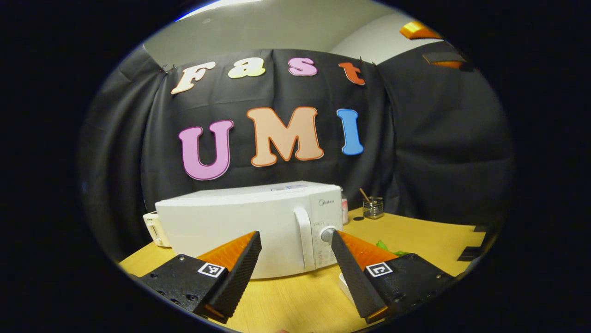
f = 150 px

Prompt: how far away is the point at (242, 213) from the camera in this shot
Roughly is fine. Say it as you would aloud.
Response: twenty-two centimetres

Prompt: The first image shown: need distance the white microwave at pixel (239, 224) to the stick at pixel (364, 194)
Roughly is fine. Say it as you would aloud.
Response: fifty-seven centimetres

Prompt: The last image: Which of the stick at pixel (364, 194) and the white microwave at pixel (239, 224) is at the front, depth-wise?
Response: the white microwave

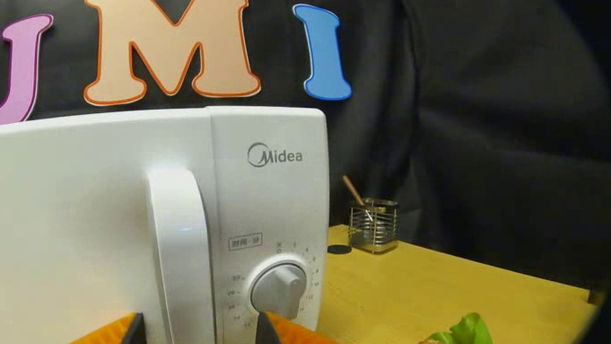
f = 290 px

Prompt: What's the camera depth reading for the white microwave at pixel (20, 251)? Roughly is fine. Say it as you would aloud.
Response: seven centimetres

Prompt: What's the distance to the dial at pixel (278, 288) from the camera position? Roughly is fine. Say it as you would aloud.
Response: fourteen centimetres

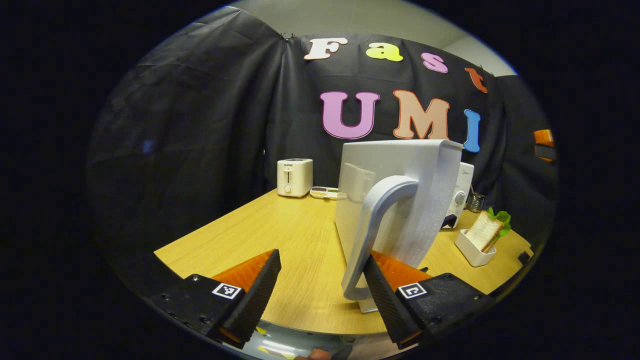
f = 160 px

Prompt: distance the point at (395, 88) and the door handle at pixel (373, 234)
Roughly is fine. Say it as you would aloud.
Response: eighty-seven centimetres

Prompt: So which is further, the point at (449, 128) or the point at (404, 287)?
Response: the point at (449, 128)

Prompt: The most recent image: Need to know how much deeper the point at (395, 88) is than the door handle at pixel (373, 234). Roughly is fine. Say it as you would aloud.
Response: fifty-two centimetres

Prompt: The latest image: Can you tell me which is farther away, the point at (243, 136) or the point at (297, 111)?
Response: the point at (297, 111)

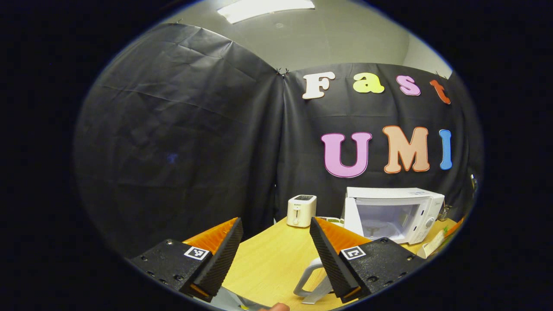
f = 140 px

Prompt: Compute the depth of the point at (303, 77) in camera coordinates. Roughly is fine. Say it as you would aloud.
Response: one hundred one centimetres

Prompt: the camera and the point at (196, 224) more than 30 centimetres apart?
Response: yep

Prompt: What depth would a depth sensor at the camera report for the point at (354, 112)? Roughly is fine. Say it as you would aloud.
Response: seventy-three centimetres

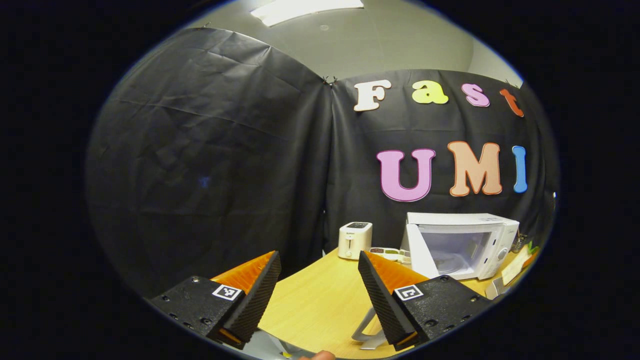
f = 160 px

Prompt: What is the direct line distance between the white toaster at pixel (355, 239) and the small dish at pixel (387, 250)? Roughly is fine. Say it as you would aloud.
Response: twenty-one centimetres

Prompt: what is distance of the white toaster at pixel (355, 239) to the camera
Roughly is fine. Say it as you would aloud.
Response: sixty-two centimetres

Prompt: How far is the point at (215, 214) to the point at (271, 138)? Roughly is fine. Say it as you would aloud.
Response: forty centimetres

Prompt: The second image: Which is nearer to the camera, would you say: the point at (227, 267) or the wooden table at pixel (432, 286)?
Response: the point at (227, 267)

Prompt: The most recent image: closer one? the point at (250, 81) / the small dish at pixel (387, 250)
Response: the point at (250, 81)

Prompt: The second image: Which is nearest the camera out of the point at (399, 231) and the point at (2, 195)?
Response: the point at (2, 195)

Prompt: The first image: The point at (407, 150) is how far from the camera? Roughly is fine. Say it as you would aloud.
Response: seventy-one centimetres

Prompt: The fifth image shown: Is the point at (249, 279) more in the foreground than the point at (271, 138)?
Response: yep

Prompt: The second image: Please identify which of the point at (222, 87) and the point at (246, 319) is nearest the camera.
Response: the point at (246, 319)

